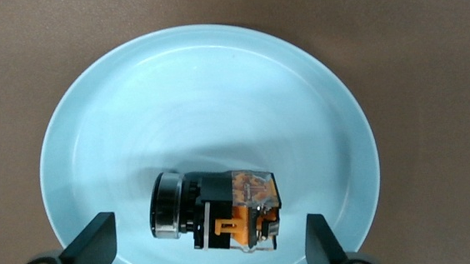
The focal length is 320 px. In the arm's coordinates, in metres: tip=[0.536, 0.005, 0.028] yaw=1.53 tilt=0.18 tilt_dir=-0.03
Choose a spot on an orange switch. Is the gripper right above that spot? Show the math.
Orange switch: at (228, 210)
Spot straight below the gripper: (210, 231)
Error right in the picture ≈ 0.010 m
Error up in the picture ≈ 0.011 m
Picture right, in the arm's axes = (cos(yaw), sin(yaw)) = (cos(1.53), sin(1.53)) = (0.041, 0.999)
Picture up, in the arm's axes = (-sin(yaw), cos(yaw)) = (-0.999, 0.041)
Move = error right × picture right + error up × picture up = 0.010 × (0.041, 0.999) + 0.011 × (-0.999, 0.041) = (-0.011, 0.010) m
Target = tip + move = (0.536, 0.005) + (-0.011, 0.010) = (0.525, 0.015) m
Distance to move = √((-0.011)² + 0.010²) = 0.015 m
Lined up (within 0.02 m)? 0.015 < 0.02, so yes
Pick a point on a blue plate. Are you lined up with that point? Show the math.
Blue plate: at (128, 97)
Spot straight below the gripper: (210, 231)
Error right in the picture ≈ -0.045 m
Error up in the picture ≈ 0.063 m
Picture right, in the arm's axes = (cos(yaw), sin(yaw)) = (cos(1.53), sin(1.53)) = (0.041, 0.999)
Picture up, in the arm's axes = (-sin(yaw), cos(yaw)) = (-0.999, 0.041)
Move = error right × picture right + error up × picture up = -0.045 × (0.041, 0.999) + 0.063 × (-0.999, 0.041) = (-0.065, -0.042) m
Target = tip + move = (0.536, 0.005) + (-0.065, -0.042) = (0.471, -0.037) m
Distance to move = √((-0.065)² + (-0.042)²) = 0.077 m
Lined up (within 0.02 m)? 0.077 ≥ 0.02, so no
